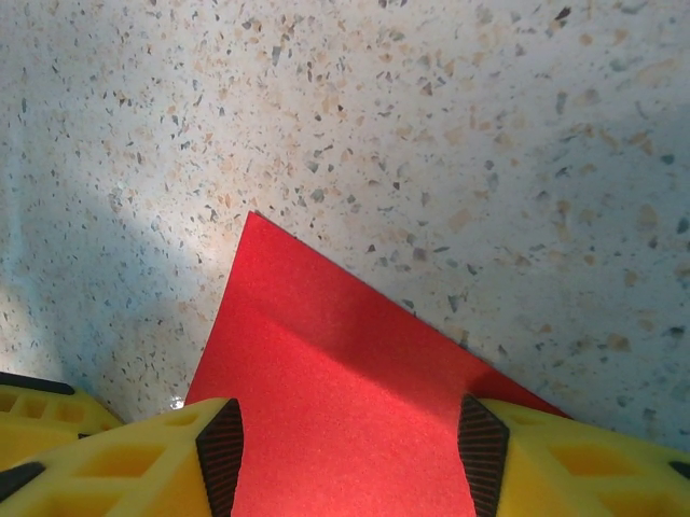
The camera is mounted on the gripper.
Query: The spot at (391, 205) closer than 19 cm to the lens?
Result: yep
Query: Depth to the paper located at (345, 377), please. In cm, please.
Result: The camera is separated from the paper located at (345, 377) by 10.7 cm.
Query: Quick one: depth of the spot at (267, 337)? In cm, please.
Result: The spot at (267, 337) appears at a camera distance of 11.9 cm.
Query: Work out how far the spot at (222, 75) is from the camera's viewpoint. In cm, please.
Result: Relative to the camera, the spot at (222, 75) sits at a depth of 11.2 cm.
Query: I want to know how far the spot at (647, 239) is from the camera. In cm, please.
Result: The distance between the lens and the spot at (647, 239) is 7.2 cm.
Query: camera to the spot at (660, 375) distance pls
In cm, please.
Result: Relative to the camera, the spot at (660, 375) sits at a depth of 7.4 cm.
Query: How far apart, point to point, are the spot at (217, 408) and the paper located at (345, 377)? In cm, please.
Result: From the spot at (217, 408) to the paper located at (345, 377) it is 3.5 cm.
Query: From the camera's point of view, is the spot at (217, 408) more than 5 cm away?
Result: yep
